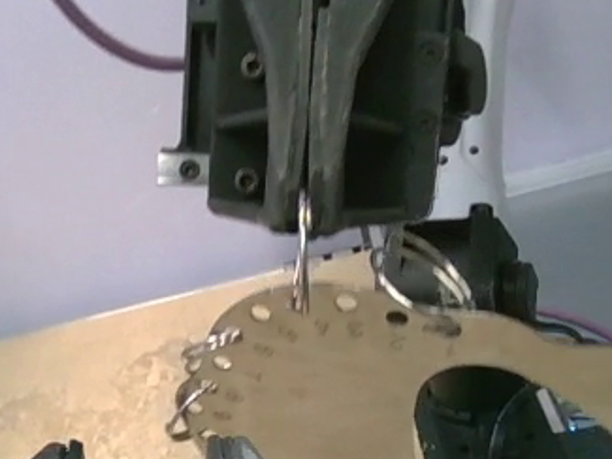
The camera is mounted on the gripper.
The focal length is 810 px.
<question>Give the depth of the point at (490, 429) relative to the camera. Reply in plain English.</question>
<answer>The distance from the camera to the point at (490, 429) is 53.9cm.</answer>
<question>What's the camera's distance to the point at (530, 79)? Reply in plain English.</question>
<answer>The distance from the camera to the point at (530, 79) comes out to 77.5cm.</answer>
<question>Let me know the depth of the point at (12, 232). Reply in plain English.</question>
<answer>From the lens, the point at (12, 232) is about 81.7cm away.</answer>
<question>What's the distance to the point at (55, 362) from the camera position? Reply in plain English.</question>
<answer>The estimated depth of the point at (55, 362) from the camera is 75.5cm.</answer>
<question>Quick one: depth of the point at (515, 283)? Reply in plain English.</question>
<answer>The range from the camera to the point at (515, 283) is 48.2cm.</answer>
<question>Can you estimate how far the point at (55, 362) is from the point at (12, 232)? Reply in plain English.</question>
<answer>The direct distance between the point at (12, 232) and the point at (55, 362) works out to 15.4cm.</answer>
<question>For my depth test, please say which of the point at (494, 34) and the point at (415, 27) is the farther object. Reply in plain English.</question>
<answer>Comparing the point at (415, 27) and the point at (494, 34), the more distant object is the point at (494, 34).</answer>
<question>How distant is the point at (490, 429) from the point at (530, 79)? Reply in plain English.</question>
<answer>The direct distance between the point at (530, 79) and the point at (490, 429) works out to 36.1cm.</answer>
